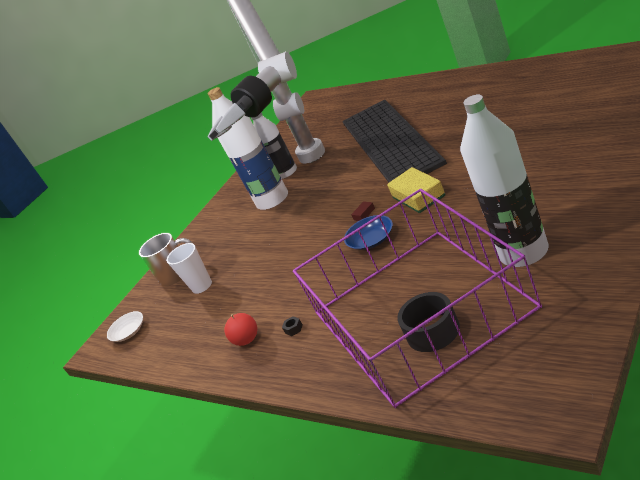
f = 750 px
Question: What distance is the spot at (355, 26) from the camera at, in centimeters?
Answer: 462 centimetres

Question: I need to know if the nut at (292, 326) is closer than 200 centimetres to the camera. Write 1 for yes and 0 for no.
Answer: 1

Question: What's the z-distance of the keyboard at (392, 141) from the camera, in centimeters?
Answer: 180 centimetres

